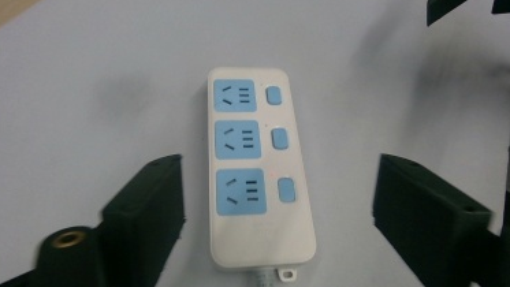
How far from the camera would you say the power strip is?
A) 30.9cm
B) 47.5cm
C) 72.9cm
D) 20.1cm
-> D)
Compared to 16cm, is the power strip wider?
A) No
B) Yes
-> A)
